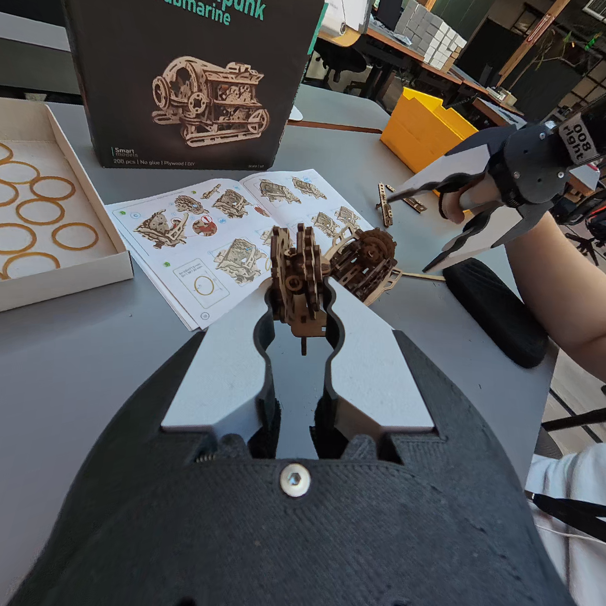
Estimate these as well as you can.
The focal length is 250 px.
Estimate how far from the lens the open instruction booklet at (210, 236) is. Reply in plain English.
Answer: The open instruction booklet at (210, 236) is at a depth of 24.3 cm.
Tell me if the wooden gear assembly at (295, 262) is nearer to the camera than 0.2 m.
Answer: Yep
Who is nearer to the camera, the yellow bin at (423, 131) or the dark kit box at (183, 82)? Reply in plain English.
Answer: Checking the yellow bin at (423, 131) against the dark kit box at (183, 82), the one with less depth is the dark kit box.
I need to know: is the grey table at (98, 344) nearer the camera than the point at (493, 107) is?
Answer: Yep
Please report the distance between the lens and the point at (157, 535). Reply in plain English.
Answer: The point at (157, 535) is at a depth of 4.3 cm.
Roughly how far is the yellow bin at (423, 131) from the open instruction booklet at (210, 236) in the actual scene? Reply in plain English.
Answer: From the yellow bin at (423, 131) to the open instruction booklet at (210, 236) it is 54.5 cm.
